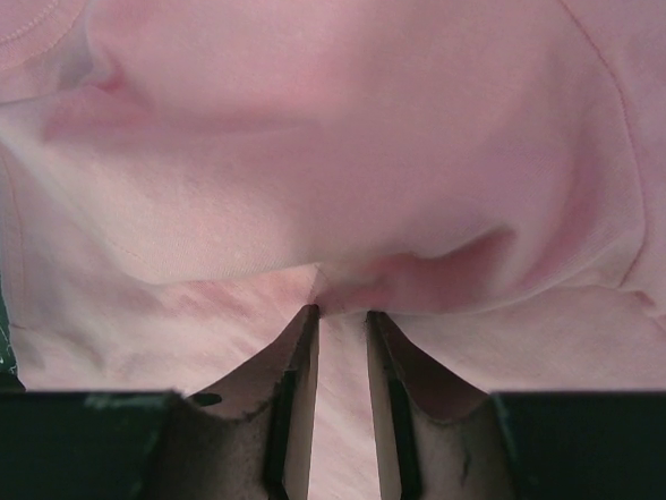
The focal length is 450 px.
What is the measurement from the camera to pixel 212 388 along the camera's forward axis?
0.083 metres

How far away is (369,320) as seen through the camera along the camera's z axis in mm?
138

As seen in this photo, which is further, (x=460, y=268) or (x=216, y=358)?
(x=216, y=358)

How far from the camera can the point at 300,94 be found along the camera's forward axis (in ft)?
0.430

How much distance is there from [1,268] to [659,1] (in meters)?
0.277

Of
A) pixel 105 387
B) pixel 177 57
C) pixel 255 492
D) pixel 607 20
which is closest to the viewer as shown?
pixel 255 492

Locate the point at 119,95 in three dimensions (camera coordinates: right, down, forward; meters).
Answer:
(-0.072, -0.052, 0.151)

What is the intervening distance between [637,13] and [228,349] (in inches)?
6.59

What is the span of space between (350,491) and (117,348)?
0.415ft

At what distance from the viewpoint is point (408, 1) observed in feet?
0.366

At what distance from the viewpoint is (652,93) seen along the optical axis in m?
0.099

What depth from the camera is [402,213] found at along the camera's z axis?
0.127m

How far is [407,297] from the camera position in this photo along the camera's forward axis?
0.458 feet

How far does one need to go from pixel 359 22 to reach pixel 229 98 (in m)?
0.048

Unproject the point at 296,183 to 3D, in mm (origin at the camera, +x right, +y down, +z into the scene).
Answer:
(-10, -19, 128)

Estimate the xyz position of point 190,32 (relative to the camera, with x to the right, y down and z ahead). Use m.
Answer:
(-0.044, -0.067, 0.137)

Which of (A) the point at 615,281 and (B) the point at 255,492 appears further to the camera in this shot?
(A) the point at 615,281

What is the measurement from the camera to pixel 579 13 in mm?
99

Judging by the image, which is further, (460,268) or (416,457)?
(460,268)

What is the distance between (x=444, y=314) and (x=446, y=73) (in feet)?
0.229

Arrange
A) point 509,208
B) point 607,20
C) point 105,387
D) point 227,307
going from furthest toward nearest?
point 105,387 → point 227,307 → point 509,208 → point 607,20

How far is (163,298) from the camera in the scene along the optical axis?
7.34 inches

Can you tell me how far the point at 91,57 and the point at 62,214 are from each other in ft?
0.232
